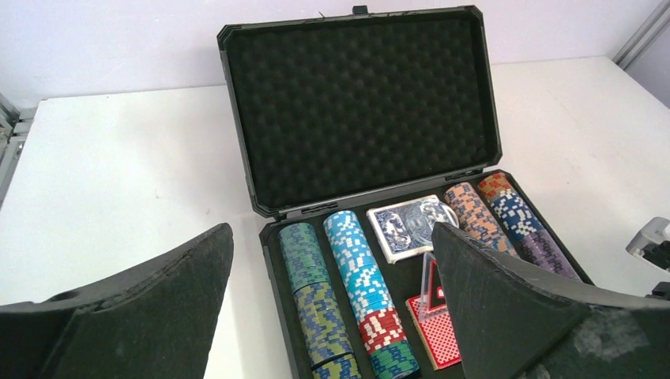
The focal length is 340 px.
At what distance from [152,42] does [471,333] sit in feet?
1.882

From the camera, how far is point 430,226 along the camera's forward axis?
376mm

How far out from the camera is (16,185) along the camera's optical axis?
0.432 meters

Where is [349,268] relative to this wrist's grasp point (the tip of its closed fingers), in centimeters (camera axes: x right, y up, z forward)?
(1.4, -5.9, 18.8)

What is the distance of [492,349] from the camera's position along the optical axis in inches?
3.70

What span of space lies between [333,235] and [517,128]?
416mm

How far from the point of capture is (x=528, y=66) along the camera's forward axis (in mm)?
705

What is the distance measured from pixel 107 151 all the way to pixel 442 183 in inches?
18.30

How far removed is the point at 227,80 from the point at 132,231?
0.218m

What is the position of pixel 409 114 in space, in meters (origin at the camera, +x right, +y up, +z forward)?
(0.093, 0.098, 0.435)

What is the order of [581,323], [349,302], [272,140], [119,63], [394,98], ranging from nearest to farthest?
[581,323], [349,302], [272,140], [394,98], [119,63]

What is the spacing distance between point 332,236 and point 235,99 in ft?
0.602

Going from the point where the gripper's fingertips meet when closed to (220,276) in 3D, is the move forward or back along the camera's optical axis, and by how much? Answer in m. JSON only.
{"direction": "back", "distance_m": 0.019}

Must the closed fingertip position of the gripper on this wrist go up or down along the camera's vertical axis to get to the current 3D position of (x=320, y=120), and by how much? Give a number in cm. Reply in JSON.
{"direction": "up", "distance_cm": 10.2}

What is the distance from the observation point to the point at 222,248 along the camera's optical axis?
134mm

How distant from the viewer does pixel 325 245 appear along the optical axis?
14.42 inches

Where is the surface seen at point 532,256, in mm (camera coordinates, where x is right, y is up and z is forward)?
(216, -72, 372)

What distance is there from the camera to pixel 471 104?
1.484ft

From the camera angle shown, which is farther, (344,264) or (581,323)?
(344,264)

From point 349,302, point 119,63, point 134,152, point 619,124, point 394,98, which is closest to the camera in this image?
point 349,302

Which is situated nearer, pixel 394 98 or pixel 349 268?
pixel 349 268

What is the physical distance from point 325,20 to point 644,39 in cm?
74.7

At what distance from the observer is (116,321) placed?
0.070 meters

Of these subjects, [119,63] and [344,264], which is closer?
[344,264]

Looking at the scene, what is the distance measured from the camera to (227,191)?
1.492 feet

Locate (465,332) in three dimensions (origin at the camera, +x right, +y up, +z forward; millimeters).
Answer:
(43, -47, 113)

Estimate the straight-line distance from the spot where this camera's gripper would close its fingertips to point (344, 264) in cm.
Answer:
20.1
